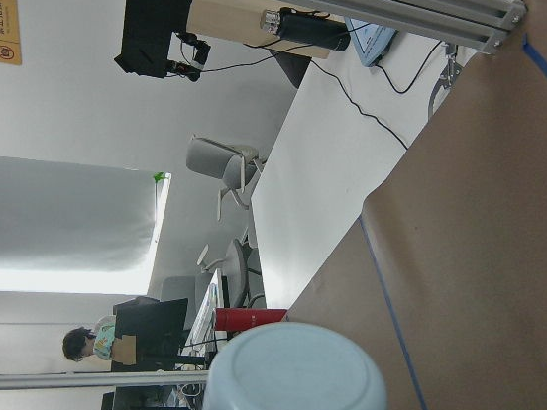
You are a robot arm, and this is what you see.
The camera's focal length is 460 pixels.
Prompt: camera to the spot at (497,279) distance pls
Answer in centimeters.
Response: roughly 53.7 cm

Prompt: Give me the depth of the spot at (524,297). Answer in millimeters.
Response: roughly 503 mm

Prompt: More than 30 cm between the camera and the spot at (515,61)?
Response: yes

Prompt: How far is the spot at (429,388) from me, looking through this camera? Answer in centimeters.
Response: roughly 63.3 cm

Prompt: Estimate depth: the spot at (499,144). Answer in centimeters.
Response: roughly 54.8 cm

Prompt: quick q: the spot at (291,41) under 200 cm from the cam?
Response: yes

